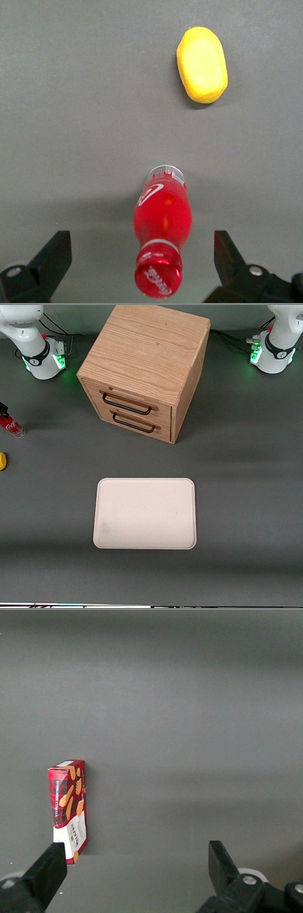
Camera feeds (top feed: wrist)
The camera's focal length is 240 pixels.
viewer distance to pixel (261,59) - 29 cm.
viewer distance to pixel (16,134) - 32 cm.
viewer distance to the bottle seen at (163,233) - 16 cm.
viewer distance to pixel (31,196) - 33 cm.
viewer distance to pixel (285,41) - 29 cm.
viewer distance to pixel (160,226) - 17 cm.
